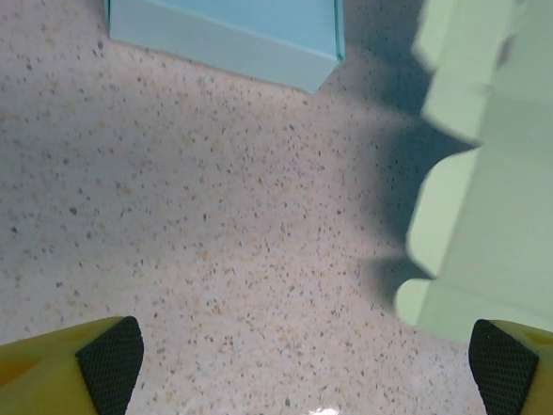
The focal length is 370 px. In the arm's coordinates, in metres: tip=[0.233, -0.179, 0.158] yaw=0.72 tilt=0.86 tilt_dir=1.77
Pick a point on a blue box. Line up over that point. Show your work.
Blue box: pixel (226, 23)
Spot straight below the gripper: (183, 312)
Offset right in the picture ≈ 0.002 m
Offset up in the picture ≈ 0.170 m
Picture right, in the arm's axes = (cos(yaw), sin(yaw)) = (cos(0.72), sin(0.72)) = (0.752, 0.659)
Picture up, in the arm's axes = (-sin(yaw), cos(yaw)) = (-0.659, 0.752)
Move = offset right · picture right + offset up · picture up = 0.002 · (0.752, 0.659) + 0.170 · (-0.659, 0.752) = (-0.111, 0.129) m
Goal = tip + move = (0.233, -0.179) + (-0.111, 0.129) = (0.122, -0.050) m
Distance to move = √((-0.111)² + 0.129²) = 0.170 m
Lined up before the move (within 0.02 m)? 0.170 ≥ 0.02, so no
